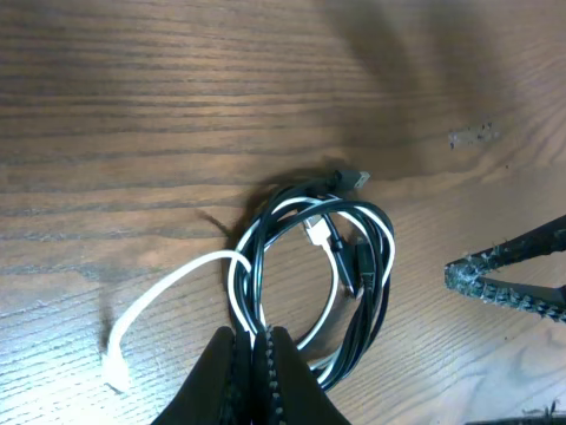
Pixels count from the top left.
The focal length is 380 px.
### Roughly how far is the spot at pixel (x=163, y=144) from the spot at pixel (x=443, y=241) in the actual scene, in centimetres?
25.4 centimetres

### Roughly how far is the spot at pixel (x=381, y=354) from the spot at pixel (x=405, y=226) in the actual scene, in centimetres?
10.1 centimetres

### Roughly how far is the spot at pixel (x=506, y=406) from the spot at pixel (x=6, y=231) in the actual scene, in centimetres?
45.9 centimetres

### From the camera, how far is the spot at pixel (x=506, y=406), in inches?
15.7 inches

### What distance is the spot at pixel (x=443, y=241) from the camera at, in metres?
0.342 metres

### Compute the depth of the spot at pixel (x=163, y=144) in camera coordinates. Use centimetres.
20.0 centimetres

